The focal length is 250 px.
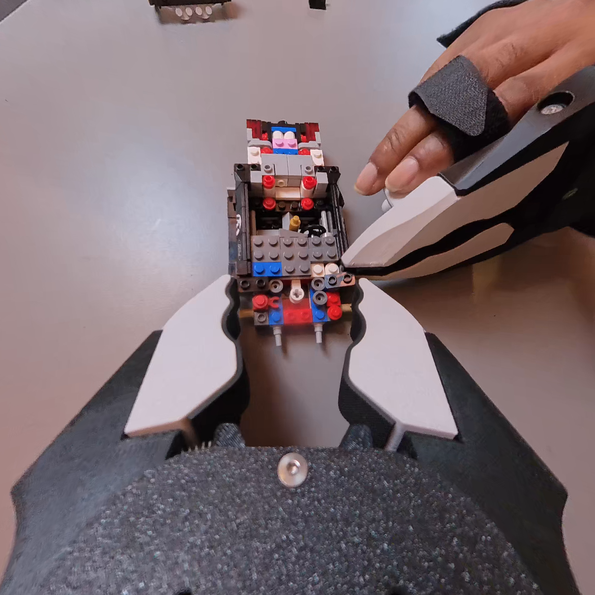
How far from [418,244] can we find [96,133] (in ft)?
0.715

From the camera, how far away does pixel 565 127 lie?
0.085m

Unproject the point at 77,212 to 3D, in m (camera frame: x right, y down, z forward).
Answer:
(-0.134, -0.052, 0.153)

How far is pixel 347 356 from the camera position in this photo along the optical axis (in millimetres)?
80

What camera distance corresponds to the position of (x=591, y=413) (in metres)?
0.158

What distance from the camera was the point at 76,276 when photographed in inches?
5.59

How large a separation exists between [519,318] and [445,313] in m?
0.054

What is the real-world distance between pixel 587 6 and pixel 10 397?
0.997 ft

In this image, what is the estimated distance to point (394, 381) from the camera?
7.2 cm

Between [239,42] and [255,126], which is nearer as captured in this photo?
[255,126]

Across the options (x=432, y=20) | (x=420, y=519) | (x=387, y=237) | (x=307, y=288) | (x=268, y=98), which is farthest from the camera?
(x=432, y=20)

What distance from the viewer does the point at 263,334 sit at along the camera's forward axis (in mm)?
147

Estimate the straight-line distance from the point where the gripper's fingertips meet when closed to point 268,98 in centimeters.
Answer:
16.0

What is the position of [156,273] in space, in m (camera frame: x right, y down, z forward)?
(-0.084, -0.014, 0.149)

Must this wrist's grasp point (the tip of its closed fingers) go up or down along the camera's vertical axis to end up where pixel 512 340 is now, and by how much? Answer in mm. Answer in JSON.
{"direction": "down", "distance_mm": 38}

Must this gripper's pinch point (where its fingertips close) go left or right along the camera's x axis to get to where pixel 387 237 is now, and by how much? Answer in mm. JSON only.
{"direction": "right", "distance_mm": 43}

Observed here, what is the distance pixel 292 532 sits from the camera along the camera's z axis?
0.041m

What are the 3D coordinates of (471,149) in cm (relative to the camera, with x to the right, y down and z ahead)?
(7.2, -6.1, 10.3)

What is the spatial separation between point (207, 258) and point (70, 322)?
0.259 ft

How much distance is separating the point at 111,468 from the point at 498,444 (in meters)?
0.085

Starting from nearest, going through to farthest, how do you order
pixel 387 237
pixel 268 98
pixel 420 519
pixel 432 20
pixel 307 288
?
pixel 420 519 < pixel 387 237 < pixel 307 288 < pixel 268 98 < pixel 432 20

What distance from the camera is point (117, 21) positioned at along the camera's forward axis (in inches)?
7.85

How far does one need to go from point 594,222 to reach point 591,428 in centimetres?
15.1

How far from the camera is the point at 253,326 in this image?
0.147m

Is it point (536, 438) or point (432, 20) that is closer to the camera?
point (536, 438)

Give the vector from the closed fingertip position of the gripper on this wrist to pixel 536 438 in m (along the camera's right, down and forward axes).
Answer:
(0.144, 0.094, 0.006)
